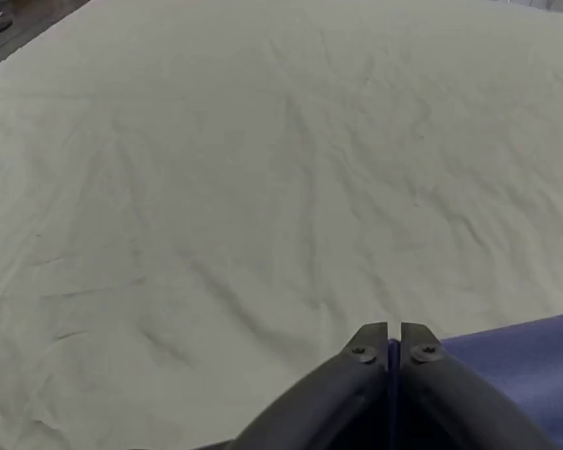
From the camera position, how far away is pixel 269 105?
0.377m

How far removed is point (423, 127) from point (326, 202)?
141 mm

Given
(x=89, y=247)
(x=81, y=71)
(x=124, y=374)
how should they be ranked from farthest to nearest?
(x=81, y=71) → (x=89, y=247) → (x=124, y=374)

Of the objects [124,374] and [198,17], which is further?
[198,17]

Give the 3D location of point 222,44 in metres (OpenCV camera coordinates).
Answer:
(-0.097, -0.251, 0.495)

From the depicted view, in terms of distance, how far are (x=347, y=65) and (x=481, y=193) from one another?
9.91 inches

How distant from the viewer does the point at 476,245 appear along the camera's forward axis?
0.791 feet

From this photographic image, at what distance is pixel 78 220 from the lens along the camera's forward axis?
28.7 centimetres

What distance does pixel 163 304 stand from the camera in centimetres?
23.6

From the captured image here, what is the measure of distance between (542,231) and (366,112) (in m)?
0.208

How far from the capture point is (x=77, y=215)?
29.1 centimetres

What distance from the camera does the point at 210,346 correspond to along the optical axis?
21.6 centimetres

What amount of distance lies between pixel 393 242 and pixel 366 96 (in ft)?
0.652

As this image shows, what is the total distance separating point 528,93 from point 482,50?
0.140 metres

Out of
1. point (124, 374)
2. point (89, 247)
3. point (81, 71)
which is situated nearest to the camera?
point (124, 374)

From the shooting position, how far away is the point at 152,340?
0.724 ft

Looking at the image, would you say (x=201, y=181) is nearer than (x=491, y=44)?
Yes

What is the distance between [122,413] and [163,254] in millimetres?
111

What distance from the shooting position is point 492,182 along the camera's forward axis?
280 mm

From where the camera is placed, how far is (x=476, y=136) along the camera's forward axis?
0.322 meters

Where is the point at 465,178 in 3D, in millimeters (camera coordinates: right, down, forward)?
(154, -37, 285)

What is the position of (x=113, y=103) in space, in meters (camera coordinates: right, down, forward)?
(-0.204, -0.129, 0.402)

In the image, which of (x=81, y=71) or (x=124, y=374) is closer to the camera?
(x=124, y=374)
